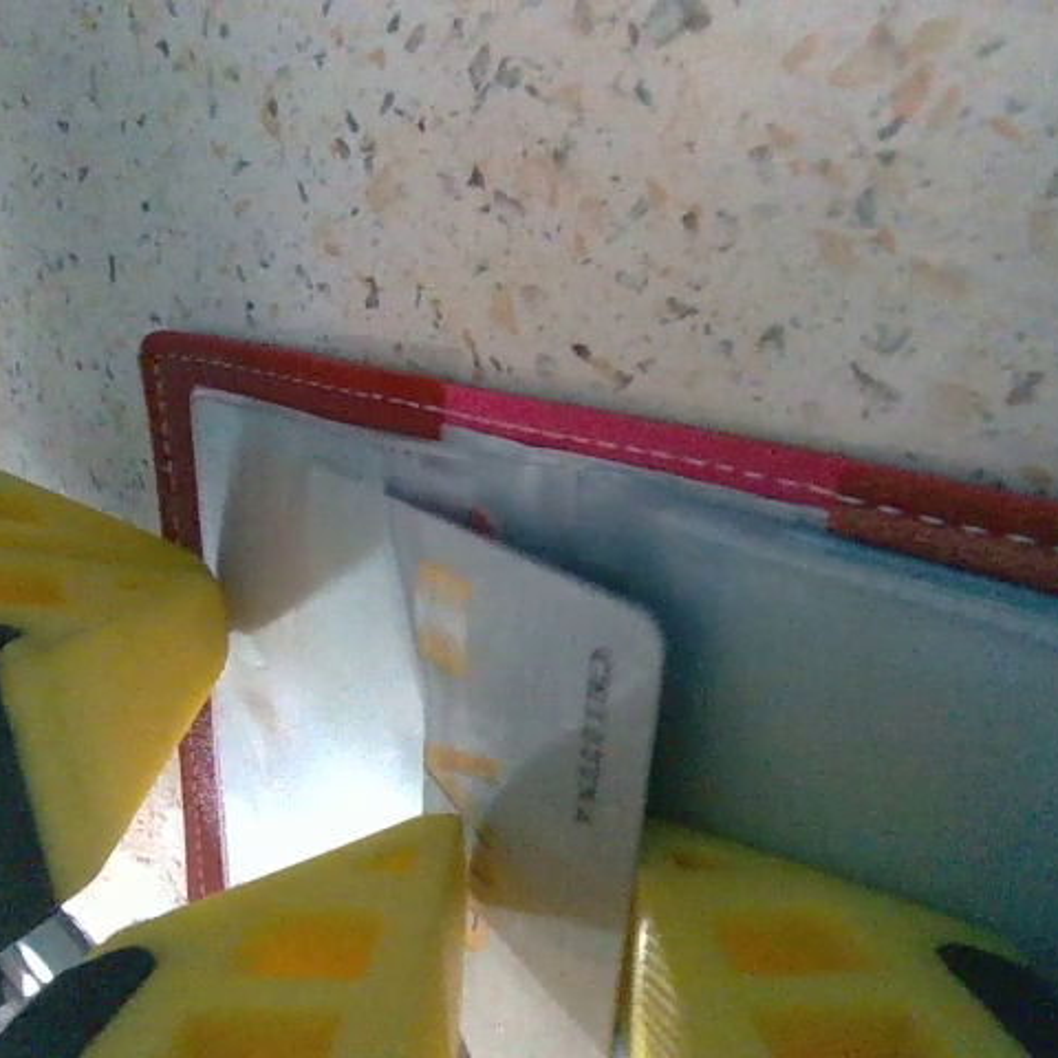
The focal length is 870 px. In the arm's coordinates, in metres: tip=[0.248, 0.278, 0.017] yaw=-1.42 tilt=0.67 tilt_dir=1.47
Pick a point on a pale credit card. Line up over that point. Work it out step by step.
Pale credit card: at (541, 666)
Spot straight below the gripper: (540, 858)
Offset right in the image ~ 0.003 m
Offset up in the image ~ 0.026 m
Image right, in the arm's axes = (cos(yaw), sin(yaw)) = (cos(-1.42), sin(-1.42)) = (0.150, -0.989)
Image up, in the arm's axes = (-sin(yaw), cos(yaw)) = (0.989, 0.150)
Move = offset right * image right + offset up * image up = 0.003 * (0.150, -0.989) + 0.026 * (0.989, 0.150) = (0.026, 0.001) m
Goal = tip + move = (0.248, 0.278) + (0.026, 0.001) = (0.274, 0.279) m
Distance to move = sqrt(0.026**2 + 0.001**2) = 0.026 m
Lined up before moving (within 0.02 m)? 0.026 >= 0.02, so no
